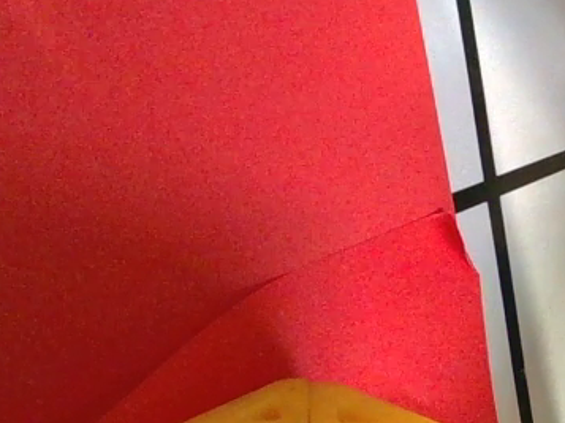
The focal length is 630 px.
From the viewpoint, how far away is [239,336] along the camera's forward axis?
0.09 m

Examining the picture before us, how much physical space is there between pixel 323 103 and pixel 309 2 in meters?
0.02

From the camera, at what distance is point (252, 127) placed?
91mm

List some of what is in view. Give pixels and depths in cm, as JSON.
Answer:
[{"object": "paper", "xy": [106, 87], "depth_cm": 7.9}]

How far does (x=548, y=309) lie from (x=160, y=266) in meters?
0.09

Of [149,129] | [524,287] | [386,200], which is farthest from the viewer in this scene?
[524,287]

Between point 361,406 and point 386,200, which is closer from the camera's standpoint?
point 361,406

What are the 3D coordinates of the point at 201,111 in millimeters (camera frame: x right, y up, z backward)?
(-11, 14, -86)

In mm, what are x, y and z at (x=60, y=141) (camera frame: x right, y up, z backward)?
(-27, 9, -76)

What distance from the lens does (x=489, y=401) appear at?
0.12 metres

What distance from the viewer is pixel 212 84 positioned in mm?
87

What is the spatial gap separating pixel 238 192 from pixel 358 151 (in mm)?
23

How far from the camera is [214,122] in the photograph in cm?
8.7

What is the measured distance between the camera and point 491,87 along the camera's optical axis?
0.397ft

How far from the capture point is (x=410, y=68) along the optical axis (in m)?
0.11

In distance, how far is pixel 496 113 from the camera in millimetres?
122

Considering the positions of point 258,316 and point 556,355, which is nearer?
point 258,316
